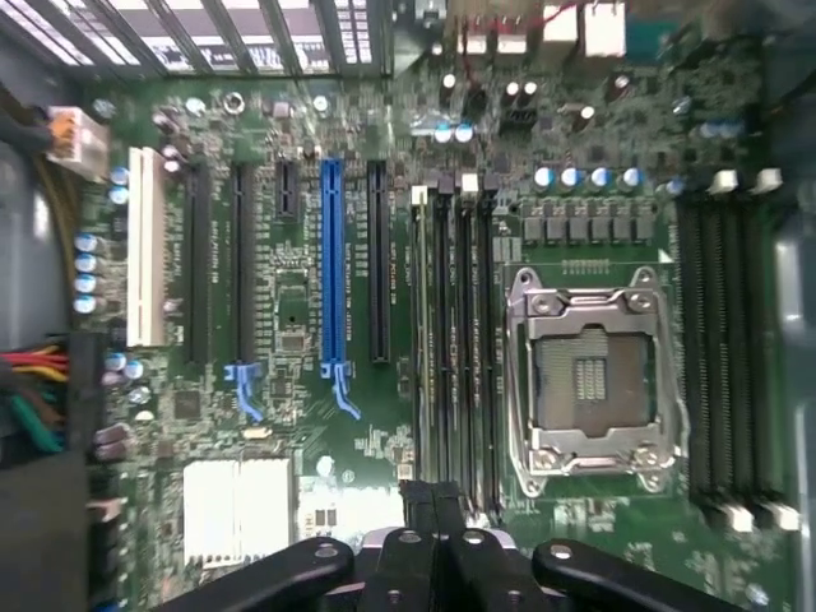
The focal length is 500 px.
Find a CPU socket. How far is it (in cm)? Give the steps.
Pixel: (596, 407)
Edges: (591, 288), (599, 473)
Apparent size = √((599 - 591)² + (473 - 288)²) = 185 px
Actual size ≈ 8.3 cm
Distance = focal length × actual size / apparent size = 500 × 8.3 / 185 = 22.4 cm
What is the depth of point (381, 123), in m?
0.23
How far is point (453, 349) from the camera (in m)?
0.23
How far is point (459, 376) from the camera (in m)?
0.23
